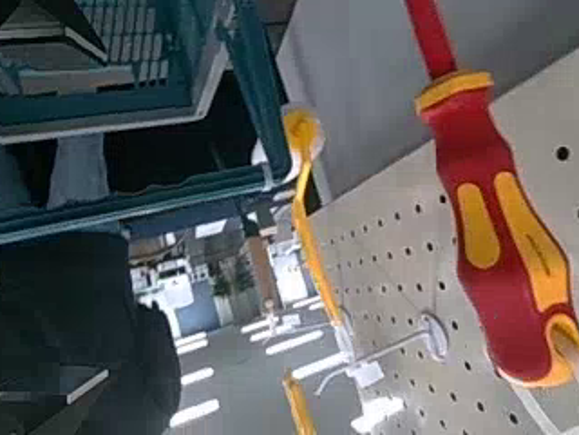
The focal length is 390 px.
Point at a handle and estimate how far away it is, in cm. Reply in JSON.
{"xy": [512, 260], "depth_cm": 11.2}
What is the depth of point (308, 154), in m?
0.254
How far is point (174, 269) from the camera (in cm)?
663.1
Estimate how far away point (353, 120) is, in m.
0.414
